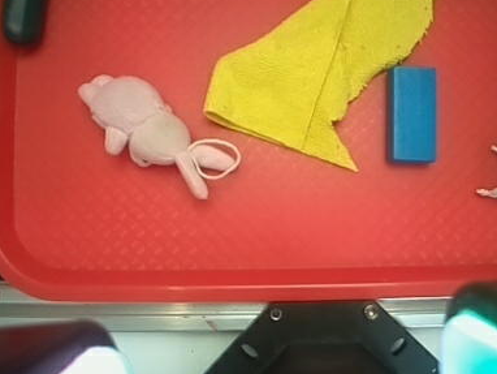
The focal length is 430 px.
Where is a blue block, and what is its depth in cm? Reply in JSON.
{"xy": [411, 112], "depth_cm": 27.4}
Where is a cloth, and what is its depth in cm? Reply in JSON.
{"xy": [324, 57], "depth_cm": 26.8}
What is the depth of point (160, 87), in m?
0.285
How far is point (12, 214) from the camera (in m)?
0.279
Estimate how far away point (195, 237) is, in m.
0.282
